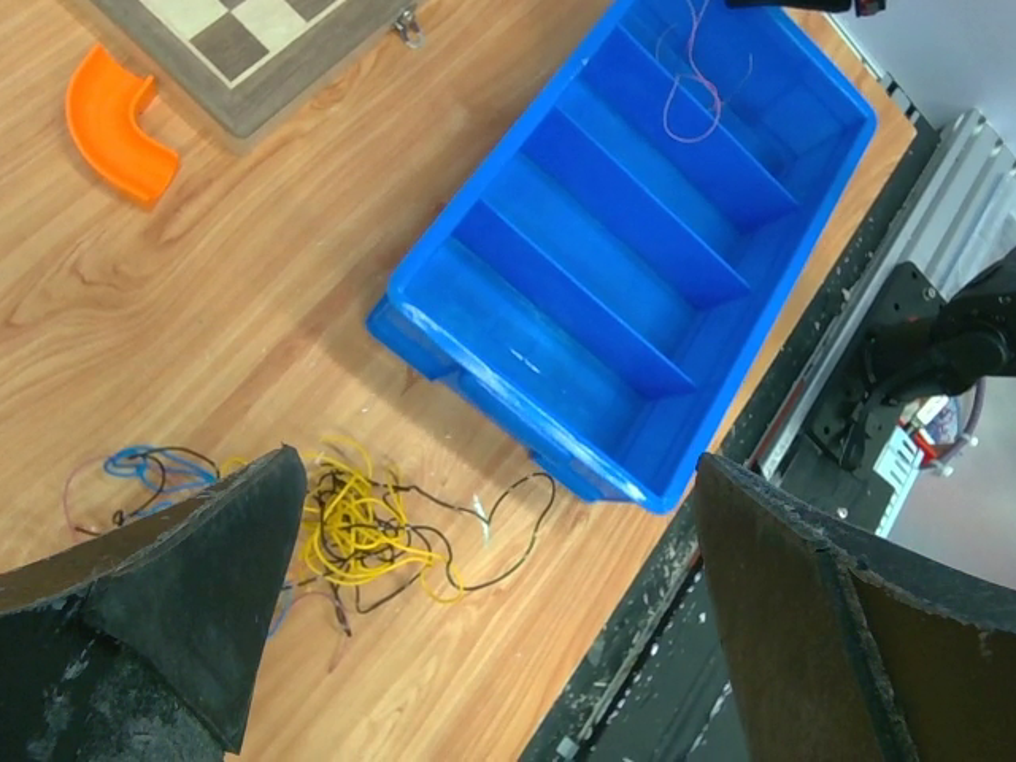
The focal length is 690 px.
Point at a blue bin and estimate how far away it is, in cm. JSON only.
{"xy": [613, 226], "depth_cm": 47.6}
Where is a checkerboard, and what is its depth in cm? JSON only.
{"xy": [243, 51], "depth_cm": 38.6}
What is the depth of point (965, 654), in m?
0.064
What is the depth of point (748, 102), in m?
0.534
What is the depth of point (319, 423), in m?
0.399
